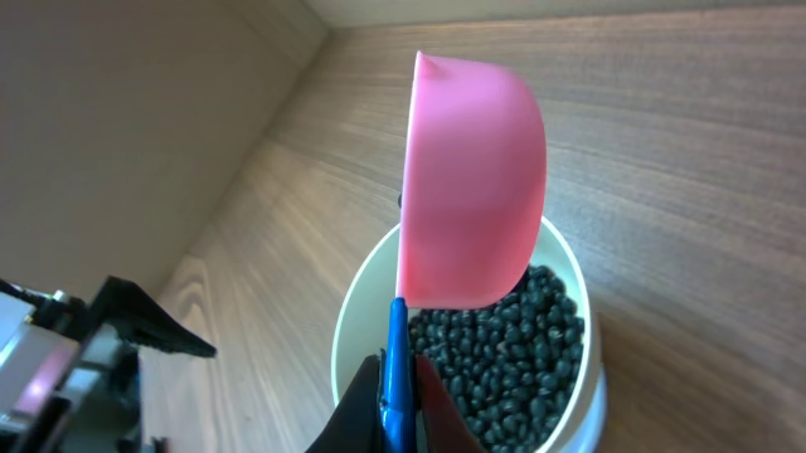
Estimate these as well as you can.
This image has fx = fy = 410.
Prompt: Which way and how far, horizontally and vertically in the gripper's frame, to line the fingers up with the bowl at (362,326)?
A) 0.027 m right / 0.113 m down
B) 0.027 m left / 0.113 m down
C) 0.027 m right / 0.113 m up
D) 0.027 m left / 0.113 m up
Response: B

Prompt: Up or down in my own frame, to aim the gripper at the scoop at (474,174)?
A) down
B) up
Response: B

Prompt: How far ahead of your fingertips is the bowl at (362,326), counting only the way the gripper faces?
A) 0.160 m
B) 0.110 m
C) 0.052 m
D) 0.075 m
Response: A

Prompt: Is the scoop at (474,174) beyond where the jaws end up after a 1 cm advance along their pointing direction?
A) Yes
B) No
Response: A

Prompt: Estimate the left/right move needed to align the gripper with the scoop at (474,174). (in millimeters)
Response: 18 mm right.

